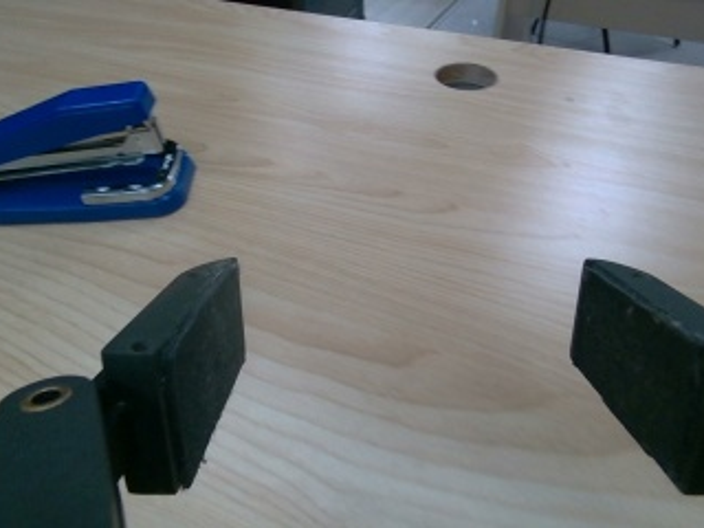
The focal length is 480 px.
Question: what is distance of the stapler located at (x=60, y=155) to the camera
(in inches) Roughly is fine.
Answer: Approximately 10 in.

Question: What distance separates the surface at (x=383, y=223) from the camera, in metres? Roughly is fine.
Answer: Roughly 0.26 m.

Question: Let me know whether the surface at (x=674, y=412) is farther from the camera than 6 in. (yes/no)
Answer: No

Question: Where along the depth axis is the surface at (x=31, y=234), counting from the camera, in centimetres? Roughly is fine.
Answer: I'd say 27 cm.

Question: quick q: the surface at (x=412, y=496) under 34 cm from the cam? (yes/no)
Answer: Yes

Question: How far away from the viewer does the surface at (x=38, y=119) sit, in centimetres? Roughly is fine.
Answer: Somewhere near 25 cm.

